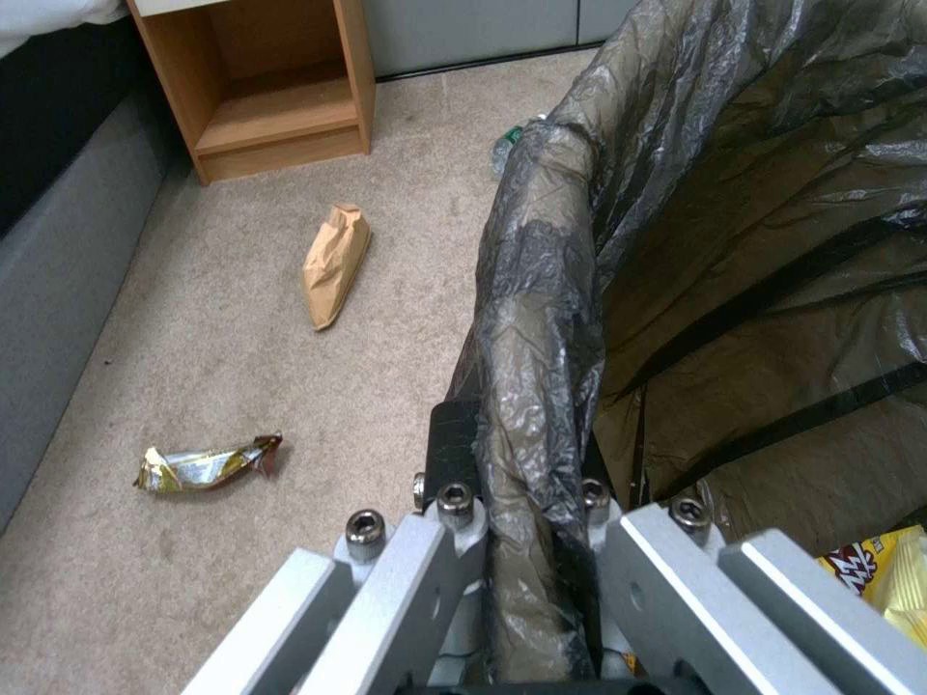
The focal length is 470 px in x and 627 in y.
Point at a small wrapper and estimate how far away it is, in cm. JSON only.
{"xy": [184, 471], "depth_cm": 59.0}
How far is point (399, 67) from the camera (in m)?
1.24
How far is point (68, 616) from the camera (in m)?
0.53
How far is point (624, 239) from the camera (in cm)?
18.4
